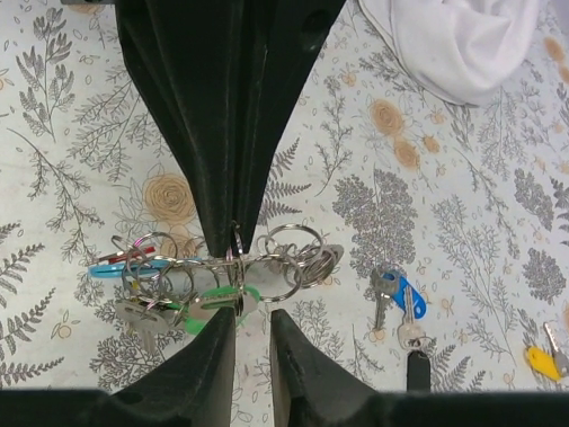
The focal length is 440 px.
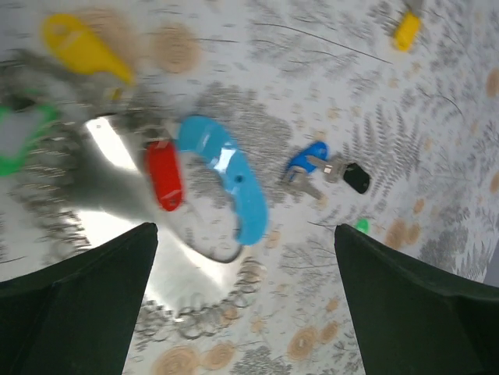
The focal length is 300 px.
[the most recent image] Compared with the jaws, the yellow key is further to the left in the image.
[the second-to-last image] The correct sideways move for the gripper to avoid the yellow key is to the left.
